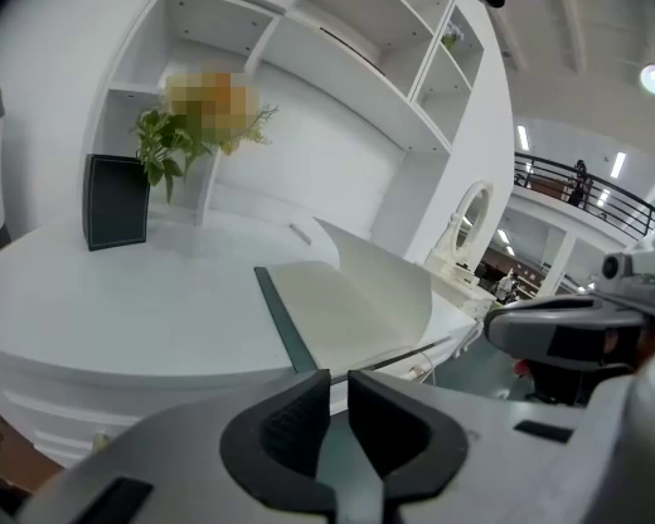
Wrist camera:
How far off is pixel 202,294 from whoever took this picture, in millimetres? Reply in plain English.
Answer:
The depth of pixel 202,294 is 192 millimetres.
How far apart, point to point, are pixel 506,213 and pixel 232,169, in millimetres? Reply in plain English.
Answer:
Going straight from pixel 506,213 to pixel 232,169 covers 5123 millimetres.
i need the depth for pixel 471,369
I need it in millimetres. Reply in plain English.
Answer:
In this image, the depth of pixel 471,369 is roughly 1523 millimetres.
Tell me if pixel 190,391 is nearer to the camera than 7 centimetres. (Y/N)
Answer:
N.
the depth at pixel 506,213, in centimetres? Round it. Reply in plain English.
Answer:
From the viewpoint of this photo, pixel 506,213 is 321 centimetres away.
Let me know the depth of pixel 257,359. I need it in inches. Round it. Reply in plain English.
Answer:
Pixel 257,359 is at a depth of 6 inches.
